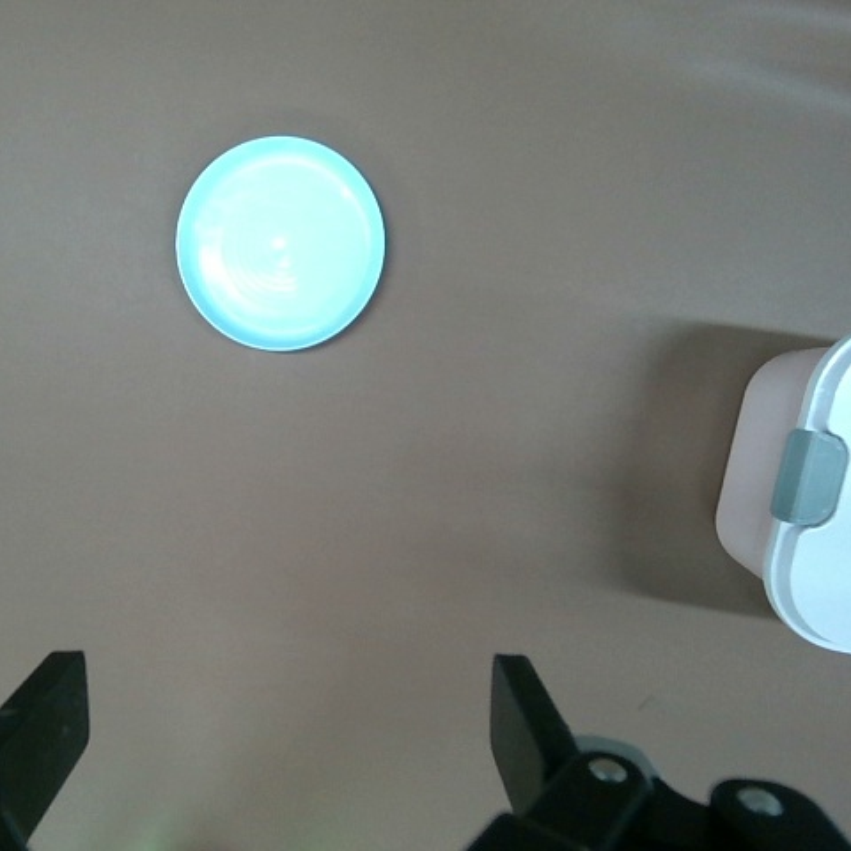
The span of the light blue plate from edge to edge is 18.4 centimetres.
